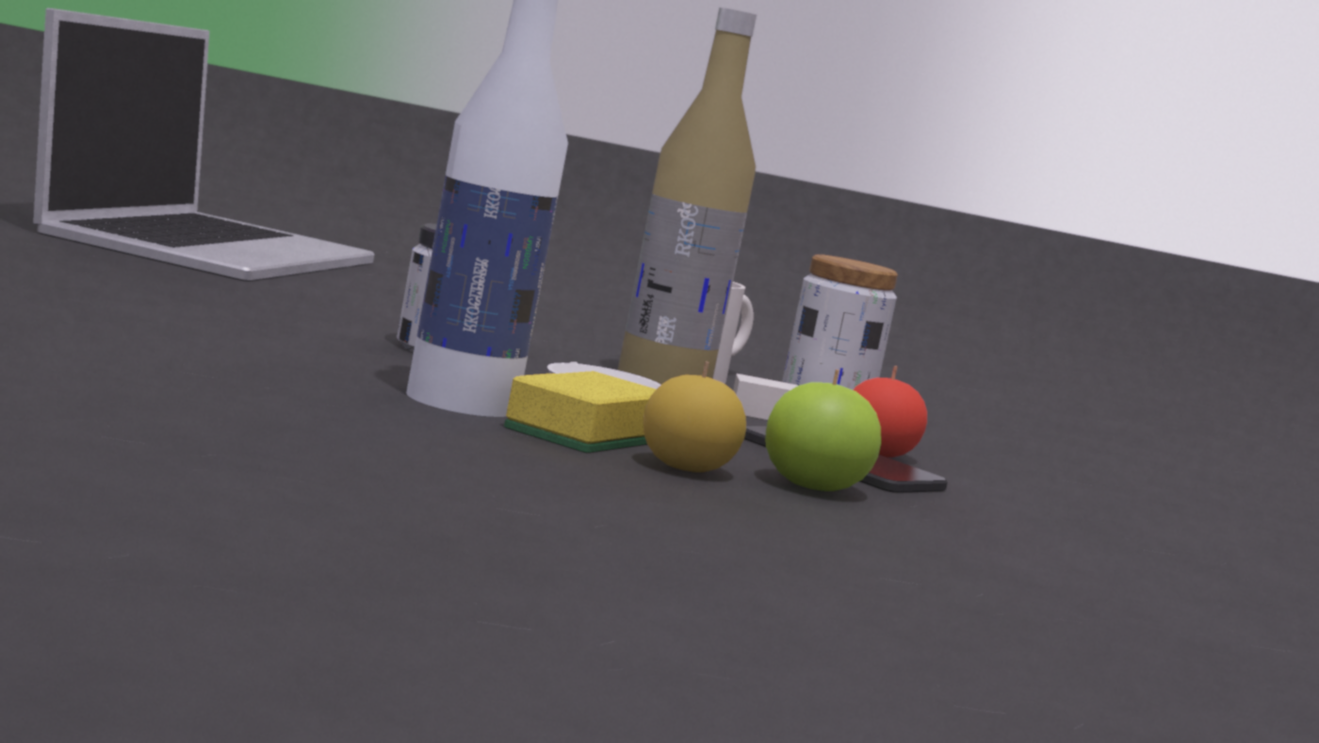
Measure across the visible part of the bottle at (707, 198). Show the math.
Physical size ≈ 7.5 cm
Opposite edges: (653, 188), (747, 207)
Size in pixels = √((747 − 653)² + (207 − 188)²) = 96 px
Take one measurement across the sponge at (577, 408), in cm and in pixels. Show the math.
Physical size ≈ 8.9 cm
Opposite edges: (510, 396), (642, 421)
Size in pixels = √((642 − 510)² + (421 − 396)²) = 134 px
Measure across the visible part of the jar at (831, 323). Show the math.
Physical size ≈ 7.4 cm
Opposite edges: (796, 316), (888, 335)
Size in pixels = √((888 − 796)² + (335 − 316)²) = 94 px
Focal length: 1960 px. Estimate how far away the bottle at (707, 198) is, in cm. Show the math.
Distance from the camera = focal length × physical size / size in pixels = 1960 × 7.5 / 96 = 153.1 cm
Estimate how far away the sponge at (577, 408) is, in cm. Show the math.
Distance from the camera = focal length × physical size / size in pixels = 1960 × 8.9 / 134 = 130.2 cm
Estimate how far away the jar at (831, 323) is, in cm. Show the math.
Distance from the camera = focal length × physical size / size in pixels = 1960 × 7.4 / 94 = 154.3 cm
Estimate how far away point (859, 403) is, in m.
1.260
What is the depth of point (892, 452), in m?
1.432
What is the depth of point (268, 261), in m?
1.749
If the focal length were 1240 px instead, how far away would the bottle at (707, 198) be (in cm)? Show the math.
Distance from the camera = focal length × physical size / size in pixels = 1240 × 7.5 / 96 = 96.9 cm
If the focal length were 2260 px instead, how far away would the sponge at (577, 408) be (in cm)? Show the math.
Distance from the camera = focal length × physical size / size in pixels = 2260 × 8.9 / 134 = 150.1 cm
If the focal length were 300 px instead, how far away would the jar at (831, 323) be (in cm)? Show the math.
Distance from the camera = focal length × physical size / size in pixels = 300 × 7.4 / 94 = 23.6 cm
